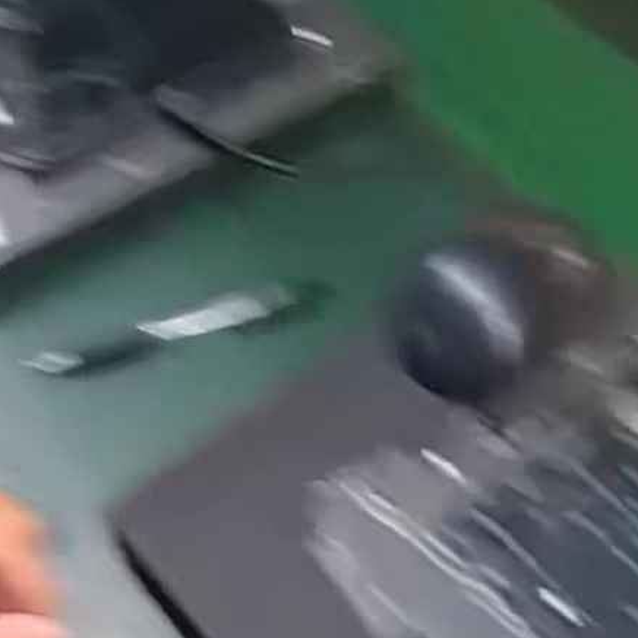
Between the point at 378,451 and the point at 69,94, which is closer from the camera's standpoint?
the point at 378,451

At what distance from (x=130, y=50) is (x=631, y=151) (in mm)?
278

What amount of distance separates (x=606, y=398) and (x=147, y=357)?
19.9 cm

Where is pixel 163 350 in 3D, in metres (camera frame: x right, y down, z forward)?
(-0.071, 0.014, 0.501)

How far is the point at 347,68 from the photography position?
569 mm

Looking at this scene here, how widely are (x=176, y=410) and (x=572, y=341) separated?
0.560ft

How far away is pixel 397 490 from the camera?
43.3 centimetres

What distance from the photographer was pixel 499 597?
1.353ft

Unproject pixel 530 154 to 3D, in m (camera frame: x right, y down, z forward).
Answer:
(0.116, -0.091, 0.629)

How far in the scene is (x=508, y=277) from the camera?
0.48m

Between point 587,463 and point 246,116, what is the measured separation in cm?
22.6

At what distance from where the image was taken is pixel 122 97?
54.3 centimetres

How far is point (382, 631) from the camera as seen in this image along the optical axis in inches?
15.93

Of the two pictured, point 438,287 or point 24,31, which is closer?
point 438,287

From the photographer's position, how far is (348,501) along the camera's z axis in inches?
16.86

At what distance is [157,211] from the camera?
0.52 metres

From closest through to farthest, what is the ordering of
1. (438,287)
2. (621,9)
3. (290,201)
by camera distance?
1. (438,287)
2. (290,201)
3. (621,9)

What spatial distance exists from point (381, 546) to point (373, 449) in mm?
41

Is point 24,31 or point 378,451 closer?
point 378,451

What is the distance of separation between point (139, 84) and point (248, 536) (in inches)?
9.37

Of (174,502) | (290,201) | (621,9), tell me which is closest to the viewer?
(174,502)

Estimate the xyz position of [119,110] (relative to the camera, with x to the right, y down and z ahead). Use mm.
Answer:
(-98, -102, 540)

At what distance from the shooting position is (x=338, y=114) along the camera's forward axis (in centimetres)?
54.8
